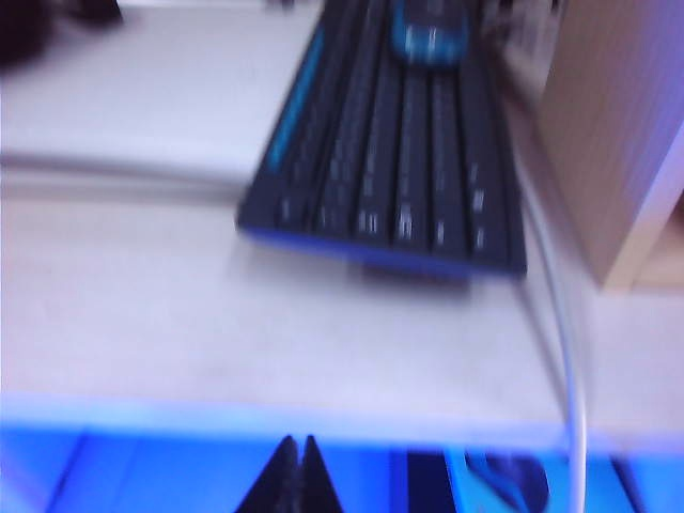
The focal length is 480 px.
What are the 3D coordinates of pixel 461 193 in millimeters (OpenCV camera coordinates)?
(61, -33, 261)

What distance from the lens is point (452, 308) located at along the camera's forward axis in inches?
11.13

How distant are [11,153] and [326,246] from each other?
0.815ft

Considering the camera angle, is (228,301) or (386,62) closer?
(228,301)

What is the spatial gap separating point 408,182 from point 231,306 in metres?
0.125

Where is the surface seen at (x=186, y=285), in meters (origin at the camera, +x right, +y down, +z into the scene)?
(-0.099, 0.019, 0.298)

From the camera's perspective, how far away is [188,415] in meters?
0.240

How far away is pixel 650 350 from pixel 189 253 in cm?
27.7

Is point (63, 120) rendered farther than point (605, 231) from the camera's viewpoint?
Yes

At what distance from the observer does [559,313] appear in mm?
248

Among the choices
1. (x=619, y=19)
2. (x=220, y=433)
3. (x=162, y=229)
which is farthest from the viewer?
(x=162, y=229)

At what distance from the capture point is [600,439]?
0.227 meters

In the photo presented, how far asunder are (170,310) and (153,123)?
13.7cm

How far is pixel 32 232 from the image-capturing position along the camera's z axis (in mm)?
337

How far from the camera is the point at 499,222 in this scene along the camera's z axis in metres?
0.246

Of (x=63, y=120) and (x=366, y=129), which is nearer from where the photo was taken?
(x=366, y=129)

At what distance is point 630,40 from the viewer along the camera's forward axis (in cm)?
27.2

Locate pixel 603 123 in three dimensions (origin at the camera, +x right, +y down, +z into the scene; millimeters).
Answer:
(158, -81, 302)

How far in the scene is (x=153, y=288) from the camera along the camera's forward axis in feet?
0.975

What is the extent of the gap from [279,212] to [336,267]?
8.2cm

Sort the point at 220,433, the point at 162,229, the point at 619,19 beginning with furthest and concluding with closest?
1. the point at 162,229
2. the point at 619,19
3. the point at 220,433

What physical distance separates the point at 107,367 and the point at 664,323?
12.03 inches

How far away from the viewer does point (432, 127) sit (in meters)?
0.300
